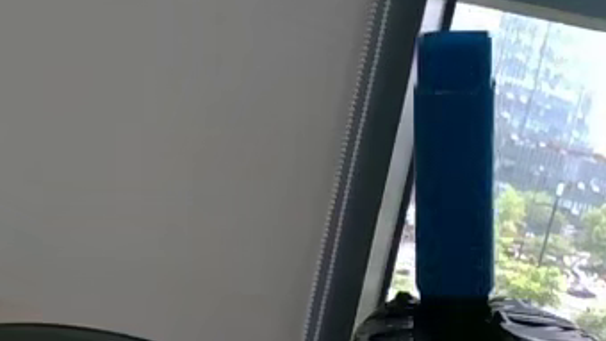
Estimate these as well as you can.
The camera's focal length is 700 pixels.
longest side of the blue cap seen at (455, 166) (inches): 1.3
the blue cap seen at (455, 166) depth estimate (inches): 3.6
